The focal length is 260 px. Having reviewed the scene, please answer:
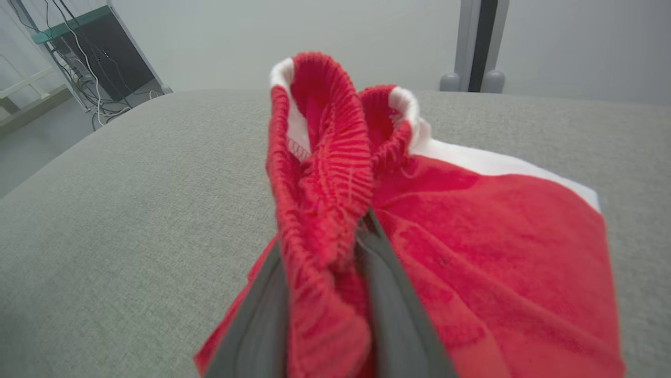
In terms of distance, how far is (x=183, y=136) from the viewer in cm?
31.0

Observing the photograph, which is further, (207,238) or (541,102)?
(541,102)

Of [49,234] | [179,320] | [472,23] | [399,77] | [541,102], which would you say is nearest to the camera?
[179,320]

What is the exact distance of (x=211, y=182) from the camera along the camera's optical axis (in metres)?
0.226

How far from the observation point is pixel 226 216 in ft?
0.629

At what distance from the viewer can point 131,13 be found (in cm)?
80.7

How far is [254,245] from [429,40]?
59.6 centimetres

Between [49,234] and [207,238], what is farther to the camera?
[49,234]

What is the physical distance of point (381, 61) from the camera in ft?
2.013

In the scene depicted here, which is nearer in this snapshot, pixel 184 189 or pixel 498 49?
pixel 184 189

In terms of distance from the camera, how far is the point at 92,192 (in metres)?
0.265

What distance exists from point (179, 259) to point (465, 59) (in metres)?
0.652

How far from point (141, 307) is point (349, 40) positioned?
2.187ft

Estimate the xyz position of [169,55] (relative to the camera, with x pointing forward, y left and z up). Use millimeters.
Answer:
(880, 582, 537)

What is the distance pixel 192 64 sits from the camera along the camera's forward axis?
0.868 metres

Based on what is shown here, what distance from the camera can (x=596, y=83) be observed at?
0.479m

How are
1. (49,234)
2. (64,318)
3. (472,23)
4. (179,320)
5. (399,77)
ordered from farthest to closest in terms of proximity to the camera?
(399,77), (472,23), (49,234), (64,318), (179,320)

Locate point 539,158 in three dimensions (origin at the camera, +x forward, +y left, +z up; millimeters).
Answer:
(165, -136, 33)

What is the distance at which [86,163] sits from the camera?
32.4 centimetres

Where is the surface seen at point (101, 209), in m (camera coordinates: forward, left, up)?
(0.239, 0.224, -0.002)

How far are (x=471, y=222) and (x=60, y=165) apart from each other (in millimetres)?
509

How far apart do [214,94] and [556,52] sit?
0.644m

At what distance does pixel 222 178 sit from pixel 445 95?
22.7cm
